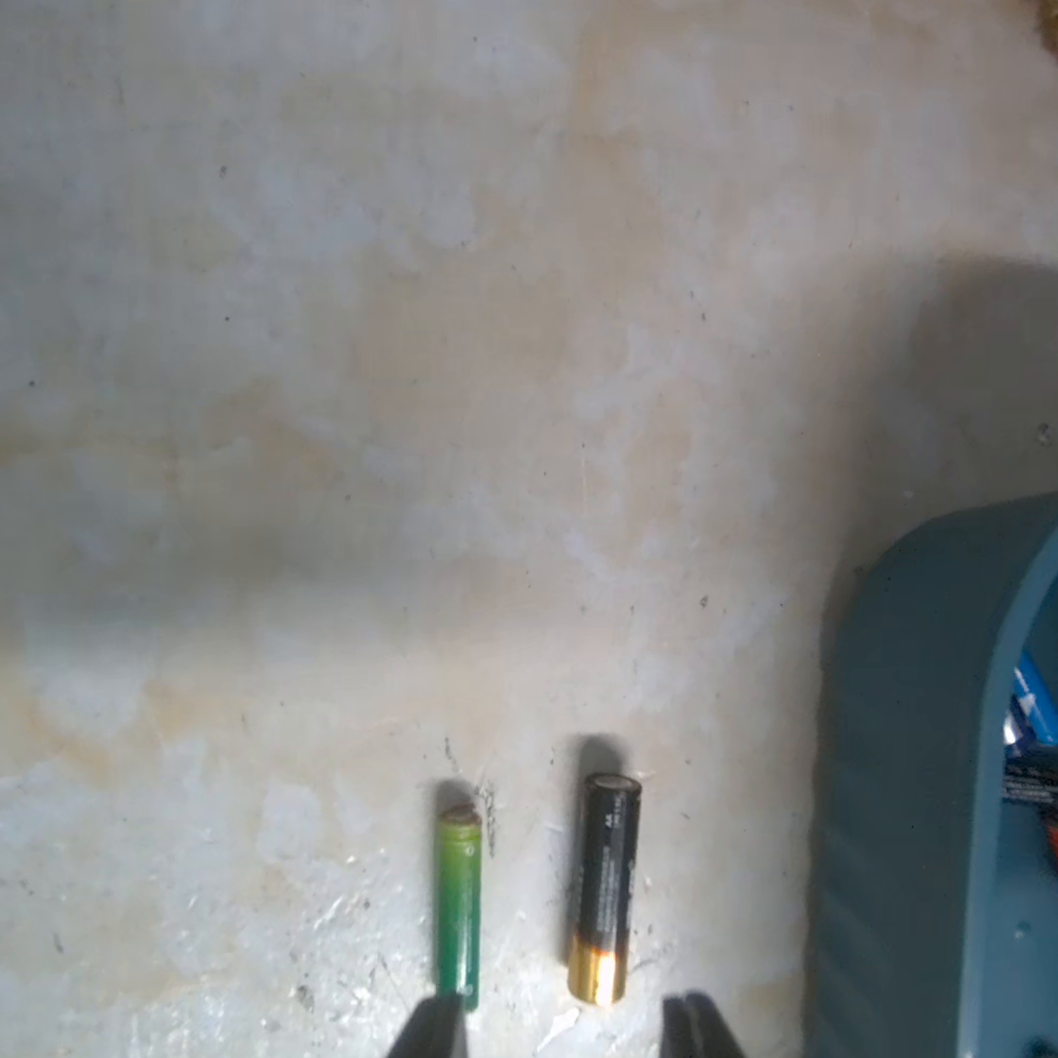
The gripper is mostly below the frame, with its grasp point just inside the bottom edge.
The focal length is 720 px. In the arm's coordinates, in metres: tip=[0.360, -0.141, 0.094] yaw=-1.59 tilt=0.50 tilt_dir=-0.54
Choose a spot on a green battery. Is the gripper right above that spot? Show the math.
Green battery: at (461, 822)
Spot straight below the gripper: (495, 834)
Error right in the image ≈ -0.008 m
Error up in the image ≈ 0.006 m
Image right, in the arm's axes = (cos(yaw), sin(yaw)) = (cos(-1.59), sin(-1.59)) = (-0.019, -1.000)
Image up, in the arm's axes = (-sin(yaw), cos(yaw)) = (1.000, -0.019)
Move = error right · image right + error up · image up = -0.008 · (-0.019, -1.000) + 0.006 · (1.000, -0.019) = (0.006, 0.008) m
Goal = tip + move = (0.360, -0.141) + (0.006, 0.008) = (0.366, -0.133) m
Distance to move = √(0.006² + 0.008²) = 0.010 m
Lined up (within 0.02 m)? 0.010 < 0.02, so yes
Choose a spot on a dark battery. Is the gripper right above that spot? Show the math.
Dark battery: at (597, 965)
Spot straight below the gripper: (495, 834)
Error right in the image ≈ 0.023 m
Error up in the image ≈ -0.028 m
Image right, in the arm's axes = (cos(yaw), sin(yaw)) = (cos(-1.59), sin(-1.59)) = (-0.019, -1.000)
Image up, in the arm's axes = (-sin(yaw), cos(yaw)) = (1.000, -0.019)
Move = error right · image right + error up · image up = 0.023 · (-0.019, -1.000) + (-0.028) · (1.000, -0.019) = (-0.028, -0.022) m
Goal = tip + move = (0.360, -0.141) + (-0.028, -0.022) = (0.332, -0.163) m
Distance to move = √((-0.028)² + (-0.022)²) = 0.036 m
Lined up (within 0.02 m)? 0.036 ≥ 0.02, so no
